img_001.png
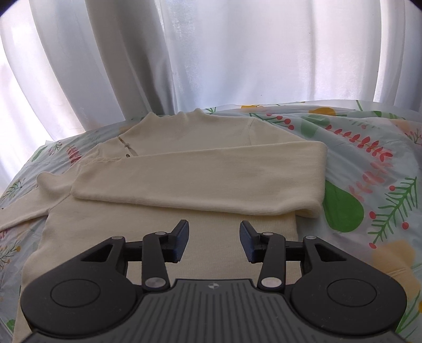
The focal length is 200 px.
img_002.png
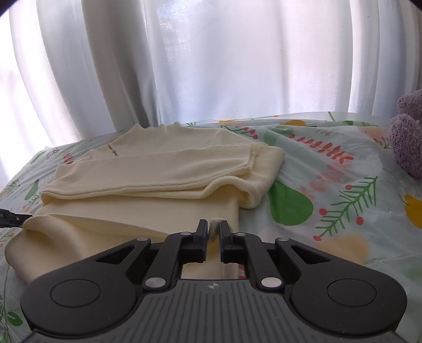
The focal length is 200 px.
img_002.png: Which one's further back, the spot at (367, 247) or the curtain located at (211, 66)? The curtain located at (211, 66) is further.
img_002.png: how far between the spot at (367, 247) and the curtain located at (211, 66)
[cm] That's roughly 45.9cm.
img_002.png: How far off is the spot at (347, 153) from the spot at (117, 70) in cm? Somewhere around 53.5cm.
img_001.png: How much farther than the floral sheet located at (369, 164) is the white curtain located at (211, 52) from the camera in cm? 14.3cm behind.
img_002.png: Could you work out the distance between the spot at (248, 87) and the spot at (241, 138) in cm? Somewhere around 17.9cm.
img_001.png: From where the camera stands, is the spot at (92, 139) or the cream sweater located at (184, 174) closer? It's the cream sweater located at (184, 174).
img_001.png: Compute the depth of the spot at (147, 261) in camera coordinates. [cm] Somewhere near 6.8cm.
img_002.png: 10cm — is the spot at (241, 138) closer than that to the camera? No.
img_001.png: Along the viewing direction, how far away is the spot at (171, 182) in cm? The depth is 26.3cm.
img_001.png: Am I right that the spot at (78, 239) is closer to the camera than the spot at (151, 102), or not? Yes.
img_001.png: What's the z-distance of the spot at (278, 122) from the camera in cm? About 32.5cm from the camera.
